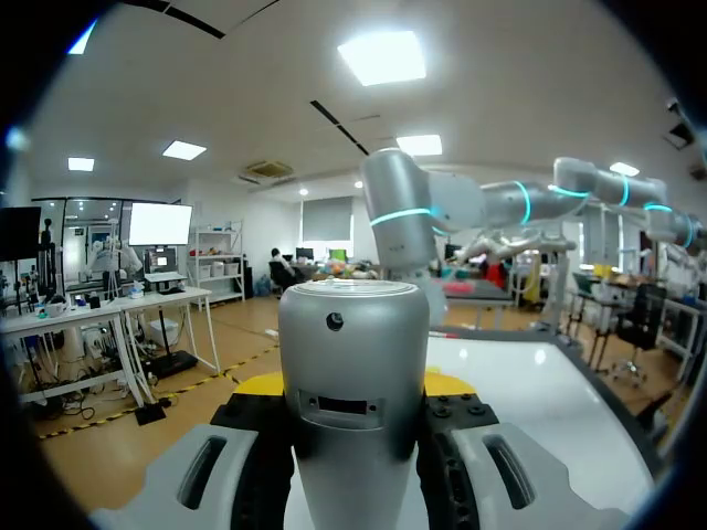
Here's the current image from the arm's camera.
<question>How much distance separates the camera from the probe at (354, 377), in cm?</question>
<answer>Roughly 6.6 cm</answer>
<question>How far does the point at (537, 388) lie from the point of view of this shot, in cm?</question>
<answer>Roughly 35.5 cm</answer>
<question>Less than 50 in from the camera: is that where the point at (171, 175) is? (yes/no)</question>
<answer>No</answer>
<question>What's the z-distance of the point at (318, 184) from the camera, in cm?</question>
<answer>Roughly 469.5 cm</answer>
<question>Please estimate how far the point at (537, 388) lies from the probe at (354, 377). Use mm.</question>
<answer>Roughly 535 mm</answer>
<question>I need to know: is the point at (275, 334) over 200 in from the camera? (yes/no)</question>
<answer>No</answer>
